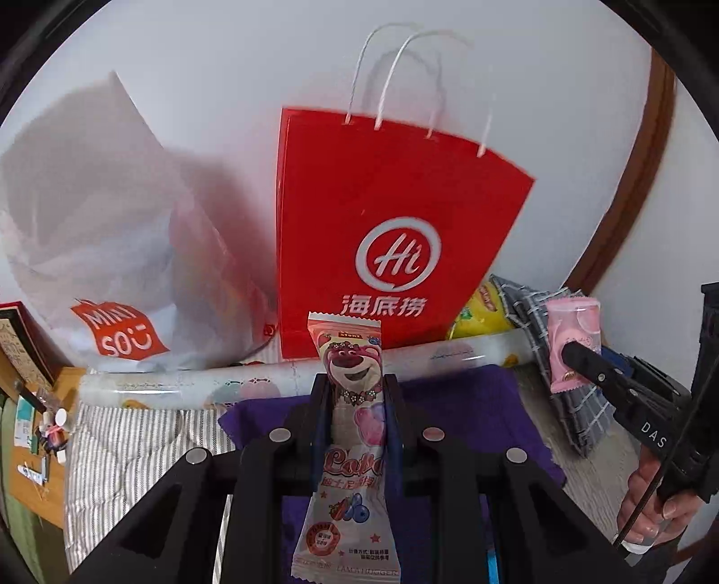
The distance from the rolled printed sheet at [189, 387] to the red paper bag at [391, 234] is 9.7 in.
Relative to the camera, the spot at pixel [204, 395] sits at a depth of 9.4 in.
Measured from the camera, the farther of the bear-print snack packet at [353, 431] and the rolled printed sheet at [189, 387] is the rolled printed sheet.
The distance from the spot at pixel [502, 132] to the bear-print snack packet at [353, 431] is 15.3 in.
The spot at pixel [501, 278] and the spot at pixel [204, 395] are 19.7 in apart.
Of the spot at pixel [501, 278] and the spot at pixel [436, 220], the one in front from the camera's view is the spot at pixel [436, 220].
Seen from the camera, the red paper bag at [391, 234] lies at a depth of 9.4 in.
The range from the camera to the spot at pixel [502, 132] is 10.7 in.
